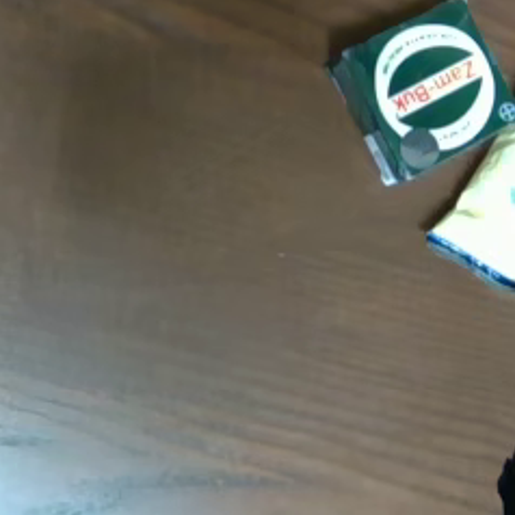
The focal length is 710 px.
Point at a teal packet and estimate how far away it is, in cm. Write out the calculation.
Location: (418, 76)
Endpoints: (357, 125), (493, 57)
Size in pixels = √((493 − 357)² + (125 − 57)²) = 152 px
True size ≈ 6.6 cm
Distance from the camera = focal length × true size ÷ size in pixels = 710 × 6.6 ÷ 152 = 30.8 cm
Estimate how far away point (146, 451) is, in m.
0.305
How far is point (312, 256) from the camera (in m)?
0.320
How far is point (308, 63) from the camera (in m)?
0.325
